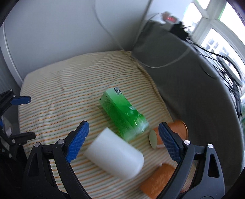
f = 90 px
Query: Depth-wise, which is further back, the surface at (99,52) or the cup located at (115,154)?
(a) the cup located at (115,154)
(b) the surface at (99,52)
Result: (b) the surface at (99,52)
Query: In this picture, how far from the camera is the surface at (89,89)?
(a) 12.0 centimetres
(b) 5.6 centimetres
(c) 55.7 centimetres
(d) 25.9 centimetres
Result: (d) 25.9 centimetres
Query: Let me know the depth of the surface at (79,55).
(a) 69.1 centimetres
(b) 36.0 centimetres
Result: (b) 36.0 centimetres
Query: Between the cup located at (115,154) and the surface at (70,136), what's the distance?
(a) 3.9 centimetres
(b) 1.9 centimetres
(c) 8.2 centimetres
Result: (c) 8.2 centimetres
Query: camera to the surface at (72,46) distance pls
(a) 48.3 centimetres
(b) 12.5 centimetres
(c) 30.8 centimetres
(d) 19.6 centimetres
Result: (c) 30.8 centimetres
